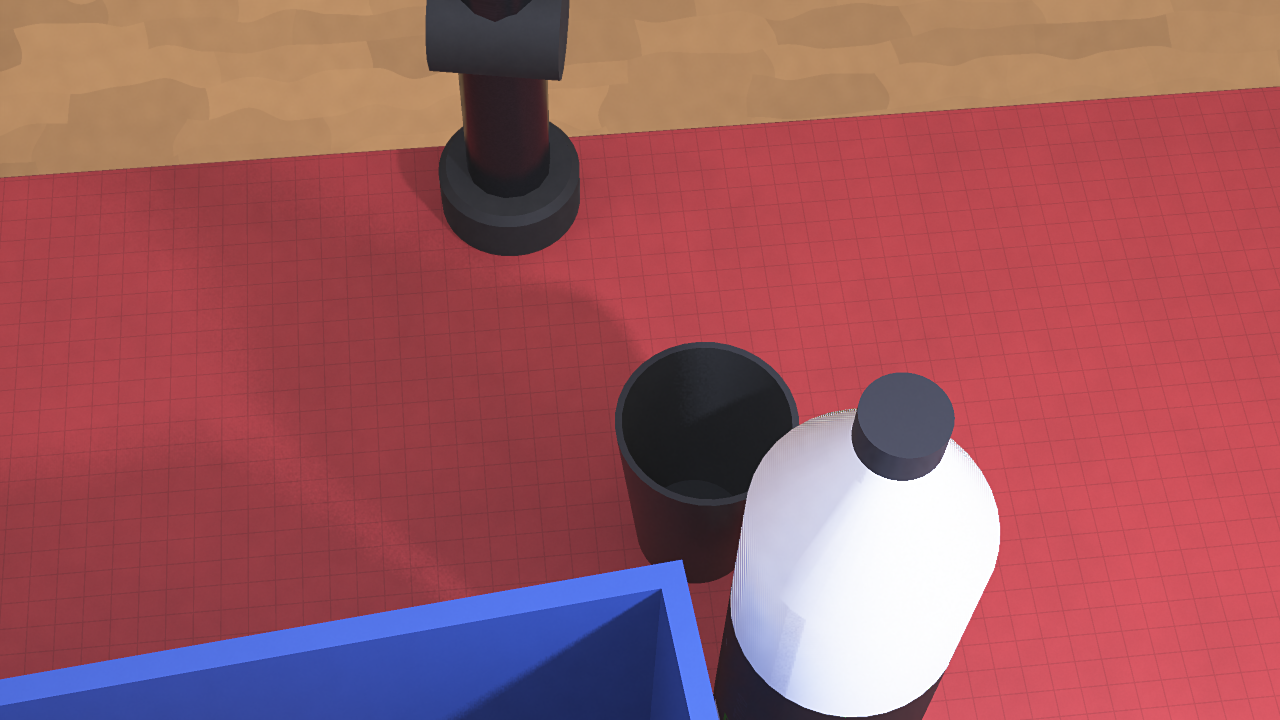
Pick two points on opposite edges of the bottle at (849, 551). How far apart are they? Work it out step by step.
Physical size ≈ 8.5 cm
Edge pixels: (741, 533), (989, 576)
Size in pixels = √((989 − 741)² + (576 − 533)²) = 252 px
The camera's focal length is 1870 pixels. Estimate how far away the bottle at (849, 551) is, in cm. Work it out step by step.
Depth = focal length × physical size ÷ size in pixels = 1870 × 8.5 ÷ 252 = 63.1 cm
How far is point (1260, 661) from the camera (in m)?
0.868
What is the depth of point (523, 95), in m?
0.875
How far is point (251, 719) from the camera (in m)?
0.674
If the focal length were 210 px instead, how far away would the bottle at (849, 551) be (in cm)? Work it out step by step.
Depth = focal length × physical size ÷ size in pixels = 210 × 8.5 ÷ 252 = 7.1 cm
